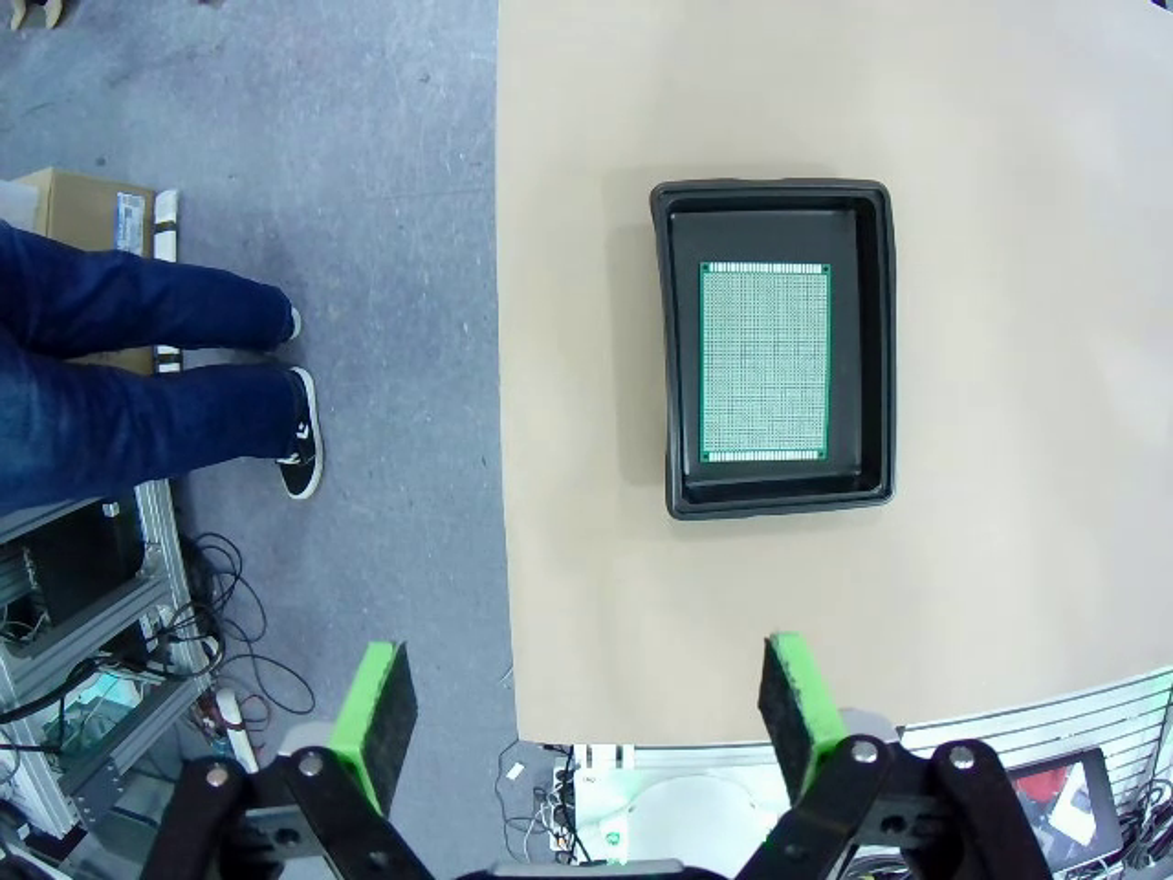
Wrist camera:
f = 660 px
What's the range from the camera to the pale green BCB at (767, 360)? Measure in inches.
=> 15
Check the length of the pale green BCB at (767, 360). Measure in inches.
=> 5
